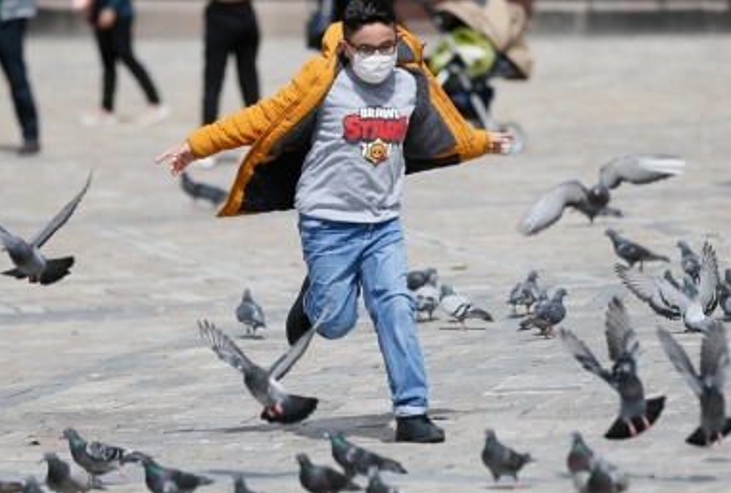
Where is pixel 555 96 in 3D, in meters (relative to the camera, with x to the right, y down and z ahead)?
(1.57, -1.24, 39.99)

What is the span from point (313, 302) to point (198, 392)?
1938 mm

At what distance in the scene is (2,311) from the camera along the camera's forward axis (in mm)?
22414

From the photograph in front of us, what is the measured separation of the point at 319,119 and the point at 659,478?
2230mm

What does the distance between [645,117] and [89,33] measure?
72.7ft

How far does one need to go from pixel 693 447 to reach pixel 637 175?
7.97 m

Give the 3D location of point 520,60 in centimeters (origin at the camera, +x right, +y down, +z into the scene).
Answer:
(106, -127, 3310)

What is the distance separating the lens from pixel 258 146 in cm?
1592

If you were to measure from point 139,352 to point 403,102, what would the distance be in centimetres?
427

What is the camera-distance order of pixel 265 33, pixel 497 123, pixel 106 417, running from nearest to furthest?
1. pixel 106 417
2. pixel 497 123
3. pixel 265 33

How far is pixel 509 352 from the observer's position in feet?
62.1

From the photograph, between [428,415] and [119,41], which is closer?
[428,415]

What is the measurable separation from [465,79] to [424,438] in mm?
17367

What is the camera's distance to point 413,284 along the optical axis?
20583 millimetres

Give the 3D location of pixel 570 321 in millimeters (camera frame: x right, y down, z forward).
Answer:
(847, 309, 19960)

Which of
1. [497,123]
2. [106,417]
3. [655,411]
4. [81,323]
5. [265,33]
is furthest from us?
[265,33]

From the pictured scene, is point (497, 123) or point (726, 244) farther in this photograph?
point (497, 123)

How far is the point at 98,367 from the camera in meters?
19.4

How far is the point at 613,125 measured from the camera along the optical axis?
3549 cm

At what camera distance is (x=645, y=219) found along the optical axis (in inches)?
1022

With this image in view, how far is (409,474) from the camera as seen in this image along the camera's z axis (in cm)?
1461

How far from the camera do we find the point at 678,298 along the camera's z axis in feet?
61.4

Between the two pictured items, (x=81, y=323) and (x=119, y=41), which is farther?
(x=119, y=41)
